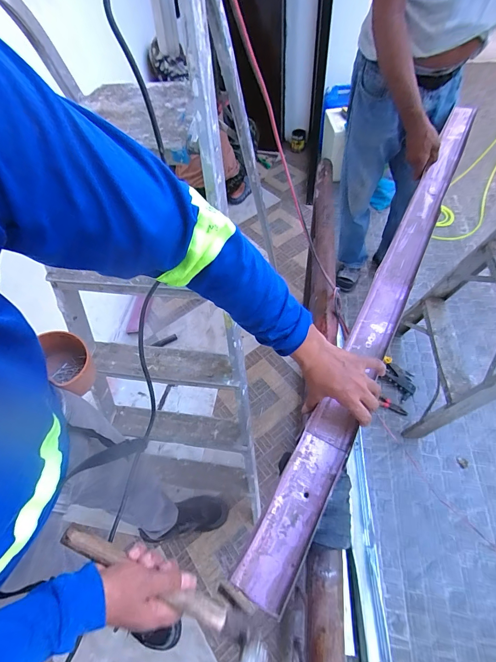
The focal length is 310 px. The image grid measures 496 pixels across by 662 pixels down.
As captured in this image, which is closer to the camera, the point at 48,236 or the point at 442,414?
the point at 48,236

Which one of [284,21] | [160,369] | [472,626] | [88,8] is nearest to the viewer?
[160,369]

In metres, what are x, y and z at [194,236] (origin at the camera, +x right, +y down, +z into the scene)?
(-0.052, -0.092, 0.305)

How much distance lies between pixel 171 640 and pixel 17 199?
1.272 metres

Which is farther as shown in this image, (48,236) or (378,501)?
(378,501)

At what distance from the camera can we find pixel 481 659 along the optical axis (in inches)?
35.27

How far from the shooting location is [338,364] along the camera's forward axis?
18.25 inches

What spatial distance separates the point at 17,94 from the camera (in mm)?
168

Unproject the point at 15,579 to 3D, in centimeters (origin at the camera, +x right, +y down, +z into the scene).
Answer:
(-32.1, 34.3, 43.4)

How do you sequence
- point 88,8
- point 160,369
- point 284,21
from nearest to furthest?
point 160,369 < point 88,8 < point 284,21

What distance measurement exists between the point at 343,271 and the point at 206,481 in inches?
51.48

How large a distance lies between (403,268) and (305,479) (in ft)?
1.649

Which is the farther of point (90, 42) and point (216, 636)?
point (90, 42)

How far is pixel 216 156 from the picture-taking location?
46.1 cm

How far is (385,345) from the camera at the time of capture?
23.49 inches

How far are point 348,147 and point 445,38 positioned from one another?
45.0 cm

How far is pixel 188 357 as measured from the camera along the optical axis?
74.7 centimetres

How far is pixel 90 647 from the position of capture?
95.6 cm

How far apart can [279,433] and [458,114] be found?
52.62 inches

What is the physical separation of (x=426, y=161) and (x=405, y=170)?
0.489 meters

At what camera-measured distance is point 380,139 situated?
1.134m

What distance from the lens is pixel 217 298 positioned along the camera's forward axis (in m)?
0.384

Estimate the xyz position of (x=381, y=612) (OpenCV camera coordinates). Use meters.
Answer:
(0.411, 0.862, 0.962)
